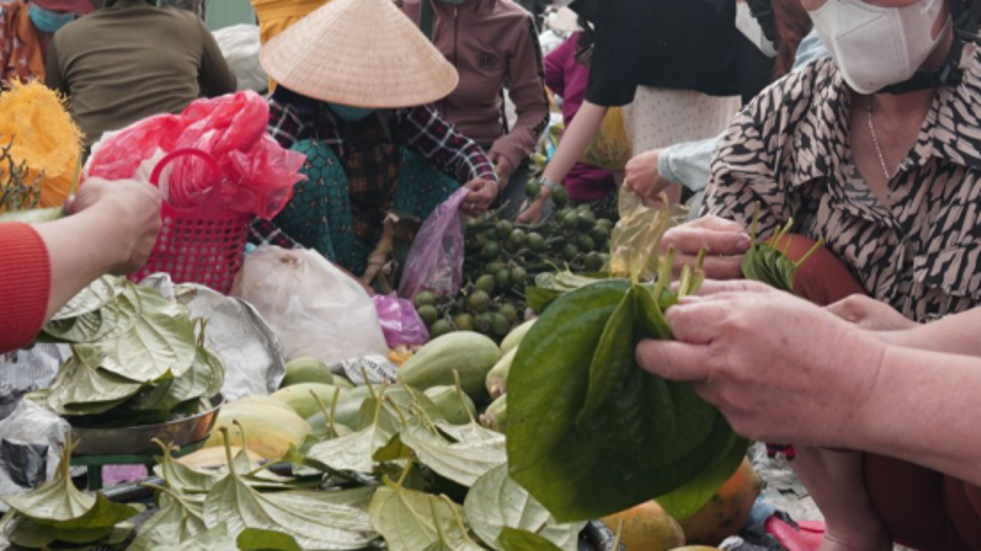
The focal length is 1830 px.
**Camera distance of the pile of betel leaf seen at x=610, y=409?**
128.6 cm

